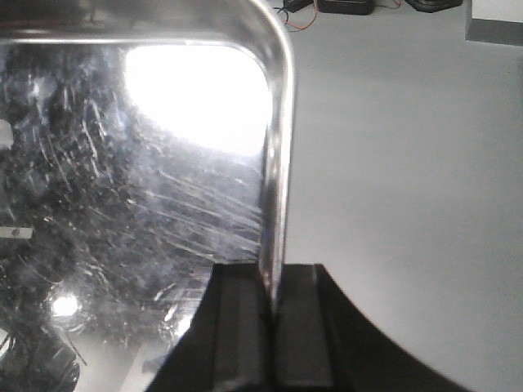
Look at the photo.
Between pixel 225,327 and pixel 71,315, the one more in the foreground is pixel 225,327.
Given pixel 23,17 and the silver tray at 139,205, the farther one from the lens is pixel 23,17.
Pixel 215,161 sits 15.3 cm from the camera.
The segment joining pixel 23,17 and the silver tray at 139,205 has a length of 10.7 cm.
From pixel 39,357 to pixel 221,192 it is 10.3 cm.
